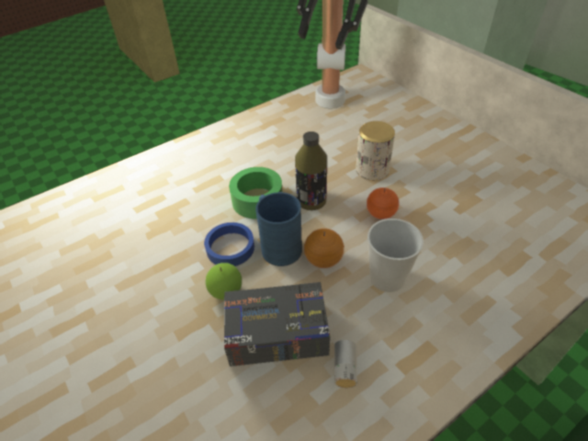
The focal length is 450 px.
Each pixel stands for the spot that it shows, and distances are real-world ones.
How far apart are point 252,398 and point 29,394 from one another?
0.336 metres

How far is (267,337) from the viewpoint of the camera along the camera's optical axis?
0.655m

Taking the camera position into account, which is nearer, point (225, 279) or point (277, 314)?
point (277, 314)

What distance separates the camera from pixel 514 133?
40.16 inches

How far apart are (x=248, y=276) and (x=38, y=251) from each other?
1.385 ft

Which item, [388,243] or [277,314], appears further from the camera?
[388,243]

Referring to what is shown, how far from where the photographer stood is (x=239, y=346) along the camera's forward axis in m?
0.648

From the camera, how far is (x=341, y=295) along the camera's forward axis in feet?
2.537

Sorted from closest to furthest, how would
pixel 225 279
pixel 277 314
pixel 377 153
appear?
pixel 277 314 < pixel 225 279 < pixel 377 153

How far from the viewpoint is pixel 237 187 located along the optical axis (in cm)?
91.7

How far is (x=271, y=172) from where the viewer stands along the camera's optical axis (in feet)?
3.066

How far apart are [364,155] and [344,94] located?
1.000ft

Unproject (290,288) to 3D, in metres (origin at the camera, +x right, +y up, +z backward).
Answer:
(-0.005, -0.109, -0.714)

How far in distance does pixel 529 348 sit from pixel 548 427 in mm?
762

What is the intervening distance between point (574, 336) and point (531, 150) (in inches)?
20.05

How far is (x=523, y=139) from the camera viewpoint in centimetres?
100.9

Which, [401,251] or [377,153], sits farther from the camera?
[377,153]

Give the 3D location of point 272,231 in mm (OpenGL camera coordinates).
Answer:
(-36, -18, -754)

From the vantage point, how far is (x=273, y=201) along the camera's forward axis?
80.3 cm

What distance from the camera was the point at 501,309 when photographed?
743 mm

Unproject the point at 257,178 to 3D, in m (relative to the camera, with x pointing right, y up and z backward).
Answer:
(-0.077, 0.089, -0.952)

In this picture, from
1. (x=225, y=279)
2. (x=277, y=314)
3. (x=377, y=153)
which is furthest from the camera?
(x=377, y=153)

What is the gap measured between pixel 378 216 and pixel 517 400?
849 millimetres
